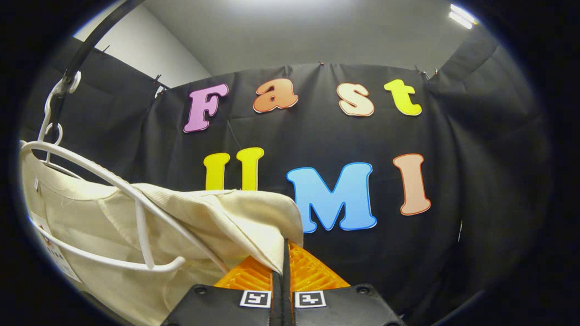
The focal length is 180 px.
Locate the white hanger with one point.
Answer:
(111,178)

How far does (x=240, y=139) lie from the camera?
0.763 m

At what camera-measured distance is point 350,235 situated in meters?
0.594

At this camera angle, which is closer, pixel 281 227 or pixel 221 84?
pixel 281 227

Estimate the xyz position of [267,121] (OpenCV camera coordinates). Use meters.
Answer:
(-0.100, -0.215, 0.777)

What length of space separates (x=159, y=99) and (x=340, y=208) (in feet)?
4.389

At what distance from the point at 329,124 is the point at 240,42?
205.6 cm

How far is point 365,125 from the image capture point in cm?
72.4

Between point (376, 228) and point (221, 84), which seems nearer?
point (376, 228)

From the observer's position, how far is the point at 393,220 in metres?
0.586

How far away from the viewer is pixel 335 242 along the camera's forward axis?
59.4cm

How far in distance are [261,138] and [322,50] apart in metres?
1.957

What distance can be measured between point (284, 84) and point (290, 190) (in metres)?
0.614

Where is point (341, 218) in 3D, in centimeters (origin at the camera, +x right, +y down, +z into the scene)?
(19.5, 23.7, 61.8)

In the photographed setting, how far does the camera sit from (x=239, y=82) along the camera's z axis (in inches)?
34.75

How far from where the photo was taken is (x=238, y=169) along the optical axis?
717 mm

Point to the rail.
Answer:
(93,35)

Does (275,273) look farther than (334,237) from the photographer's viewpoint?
No

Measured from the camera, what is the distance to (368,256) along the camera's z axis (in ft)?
1.832
